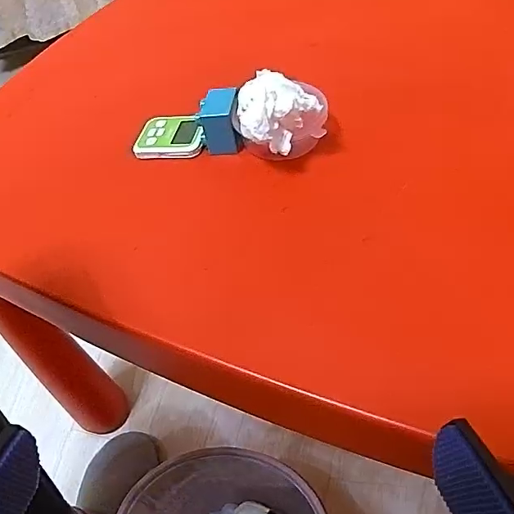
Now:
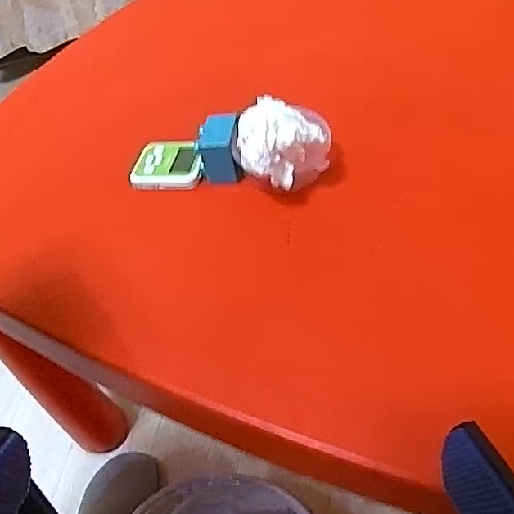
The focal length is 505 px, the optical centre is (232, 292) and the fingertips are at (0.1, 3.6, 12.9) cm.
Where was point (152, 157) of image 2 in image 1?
[154, 130]
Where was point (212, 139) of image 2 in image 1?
[212, 110]
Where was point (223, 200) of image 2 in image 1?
[224, 169]
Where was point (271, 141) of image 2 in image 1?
[269, 109]
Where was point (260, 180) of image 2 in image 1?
[260, 147]
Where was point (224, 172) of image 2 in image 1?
[225, 141]
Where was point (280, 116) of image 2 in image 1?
[278, 87]
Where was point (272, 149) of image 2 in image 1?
[271, 116]
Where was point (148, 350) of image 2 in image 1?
[150, 313]
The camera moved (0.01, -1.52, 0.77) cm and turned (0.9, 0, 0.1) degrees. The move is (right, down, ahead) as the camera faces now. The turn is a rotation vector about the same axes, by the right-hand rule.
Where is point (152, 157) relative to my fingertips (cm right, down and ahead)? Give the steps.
Same point in image 1: (154, 130)
Lens distortion: too large to triangulate
Depth ≈ 32.8 cm
Right of the camera ≈ -5.4 cm
Down from the camera ≈ -9.1 cm
Offset = (right, down, depth) - fingertips = (-5.4, -9.1, 32.8) - (0.1, 3.6, 12.9) = (-5.5, -12.7, 19.9) cm
Would the fingertips close on that exact spot? no
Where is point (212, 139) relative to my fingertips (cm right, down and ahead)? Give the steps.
Same point in image 1: (212, 110)
Lens distortion: too large to triangulate
Depth ≈ 28.8 cm
Right of the camera ≈ -1.2 cm
Down from the camera ≈ -9.0 cm
Offset = (right, down, depth) - fingertips = (-1.2, -9.0, 28.8) - (0.1, 3.6, 12.9) = (-1.3, -12.6, 15.9) cm
Would the fingertips close on that exact spot? no
